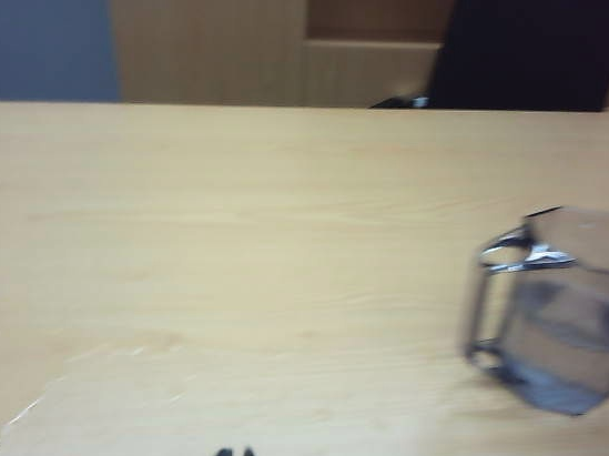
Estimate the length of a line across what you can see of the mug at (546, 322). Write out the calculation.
Actual size ~ 11.8 cm
Edges: (546, 209), (546, 411)
Size in the image = 411 - 209 = 202 px
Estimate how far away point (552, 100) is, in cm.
123.5
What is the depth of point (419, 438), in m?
0.277
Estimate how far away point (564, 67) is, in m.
1.191
